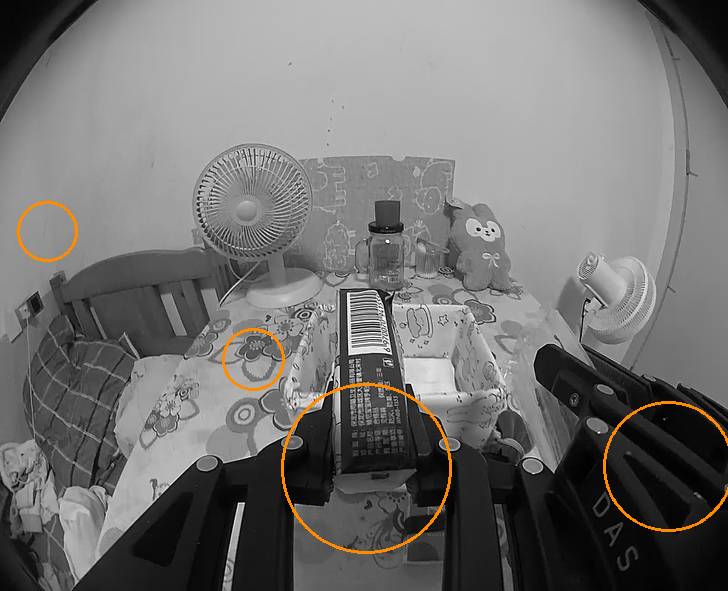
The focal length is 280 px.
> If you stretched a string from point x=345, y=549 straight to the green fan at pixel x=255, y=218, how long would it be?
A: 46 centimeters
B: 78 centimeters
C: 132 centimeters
A
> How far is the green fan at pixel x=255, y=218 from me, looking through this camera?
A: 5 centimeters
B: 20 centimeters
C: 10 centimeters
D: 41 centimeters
D
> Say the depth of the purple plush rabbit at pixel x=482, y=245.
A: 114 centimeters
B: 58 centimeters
B
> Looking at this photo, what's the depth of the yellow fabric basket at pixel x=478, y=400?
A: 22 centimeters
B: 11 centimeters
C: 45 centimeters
A
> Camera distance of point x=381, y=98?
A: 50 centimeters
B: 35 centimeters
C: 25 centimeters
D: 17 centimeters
A
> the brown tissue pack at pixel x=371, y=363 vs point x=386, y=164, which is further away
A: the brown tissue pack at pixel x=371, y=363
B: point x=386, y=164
B
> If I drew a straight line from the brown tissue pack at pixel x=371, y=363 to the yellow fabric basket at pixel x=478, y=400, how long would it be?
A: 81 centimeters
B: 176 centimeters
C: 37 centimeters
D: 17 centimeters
D
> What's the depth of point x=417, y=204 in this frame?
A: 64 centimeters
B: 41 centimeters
A
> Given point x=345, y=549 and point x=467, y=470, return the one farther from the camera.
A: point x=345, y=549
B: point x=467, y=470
A
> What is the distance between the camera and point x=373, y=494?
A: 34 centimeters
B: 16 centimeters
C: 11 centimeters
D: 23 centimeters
D
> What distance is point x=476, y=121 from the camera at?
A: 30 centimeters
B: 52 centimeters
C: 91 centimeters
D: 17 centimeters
B
